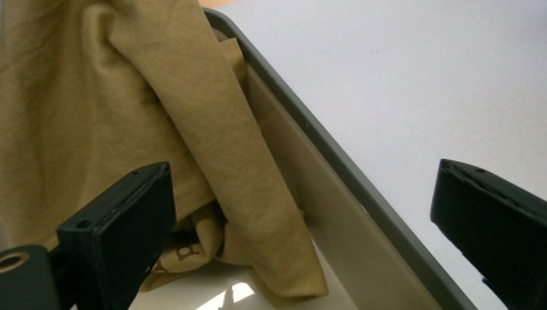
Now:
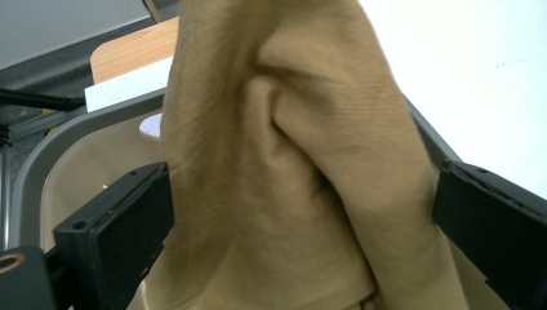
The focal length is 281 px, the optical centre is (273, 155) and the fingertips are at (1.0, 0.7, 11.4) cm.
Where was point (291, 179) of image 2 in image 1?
[121, 85]
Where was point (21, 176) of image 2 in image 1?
out of view
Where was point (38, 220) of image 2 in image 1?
out of view
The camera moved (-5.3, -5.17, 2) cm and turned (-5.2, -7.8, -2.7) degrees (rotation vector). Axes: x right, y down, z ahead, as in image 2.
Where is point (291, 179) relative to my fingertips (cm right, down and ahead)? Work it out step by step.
In image 1: (121, 85)
Lens distortion: small
Corrected for the turn = (121, 85) rotated by (5.2, 7.8, 2.7) degrees = (168, 56)
Disparity in x = 168 - 291 = -123 px
Pixels from centre = 168 - 273 = -105 px
Depth = (focal length · move right - pixels from centre · move ahead) / disparity = (281 · (-5.3) - (-105) · 2) / (-123) = (-1489.3 - (-210)) / (-123) = -1279.3 / (-123) = 10.4 cm
Right of the camera = (x - centre x) · depth / focal length = (291 - 273) · 10.4 / 281 = 0.7 cm
Down from the camera = (y - centre y) · depth / focal length = (179 - 155) · 10.4 / 281 = 0.9 cm
Offset = (right, down, depth) - fingertips = (0.7, 0.9, 10.4) - (1.0, 0.7, 11.4) = (-0.3, 0.2, -1.0) cm
Would closing now pinch that exact spot? yes
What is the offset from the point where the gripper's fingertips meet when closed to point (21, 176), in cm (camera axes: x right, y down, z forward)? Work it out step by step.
In image 1: out of view, so can't triangulate
Estimated depth ≈ 13.5 cm
Right of the camera ≈ -12.3 cm
Down from the camera ≈ 1.0 cm
Offset = (right, down, depth) - fingertips = (-12.3, 1.0, 13.5) - (1.0, 0.7, 11.4) = (-13.3, 0.3, 2.1) cm
Would closing now pinch that exact spot? no
